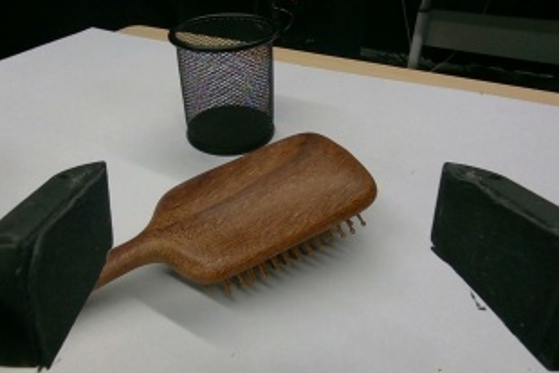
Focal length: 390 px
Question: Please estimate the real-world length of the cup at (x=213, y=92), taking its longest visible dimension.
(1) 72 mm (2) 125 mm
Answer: 2

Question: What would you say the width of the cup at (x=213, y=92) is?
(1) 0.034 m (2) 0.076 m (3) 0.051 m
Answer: 2

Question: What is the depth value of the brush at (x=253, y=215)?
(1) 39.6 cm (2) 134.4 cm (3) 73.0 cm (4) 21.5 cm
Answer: 4

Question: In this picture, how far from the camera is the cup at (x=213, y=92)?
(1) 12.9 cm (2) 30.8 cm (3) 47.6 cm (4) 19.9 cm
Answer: 2

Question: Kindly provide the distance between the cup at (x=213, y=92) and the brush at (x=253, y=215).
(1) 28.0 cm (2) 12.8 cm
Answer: 2

